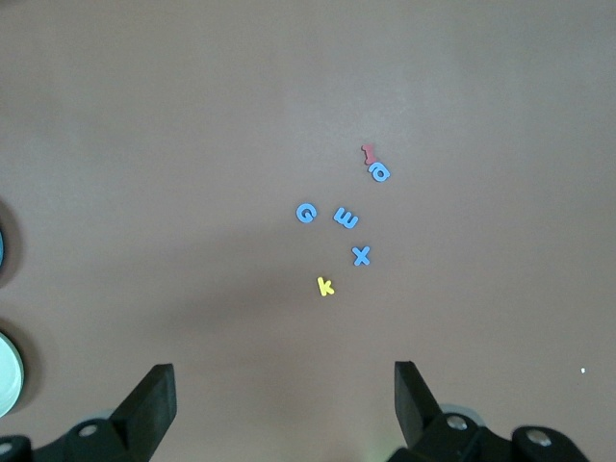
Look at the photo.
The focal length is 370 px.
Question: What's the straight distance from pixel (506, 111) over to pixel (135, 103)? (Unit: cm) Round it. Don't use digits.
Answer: Sixty centimetres

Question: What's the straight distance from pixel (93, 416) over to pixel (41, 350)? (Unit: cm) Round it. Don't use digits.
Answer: Fifteen centimetres

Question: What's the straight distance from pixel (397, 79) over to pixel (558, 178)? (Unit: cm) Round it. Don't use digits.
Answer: Thirty-one centimetres

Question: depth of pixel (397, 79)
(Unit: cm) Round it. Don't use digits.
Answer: Fifty-nine centimetres

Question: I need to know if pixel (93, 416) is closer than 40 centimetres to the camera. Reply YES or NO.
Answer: NO

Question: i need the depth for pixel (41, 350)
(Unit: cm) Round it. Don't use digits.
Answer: Sixty-seven centimetres

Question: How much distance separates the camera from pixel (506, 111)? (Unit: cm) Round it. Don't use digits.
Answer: Fifty-nine centimetres

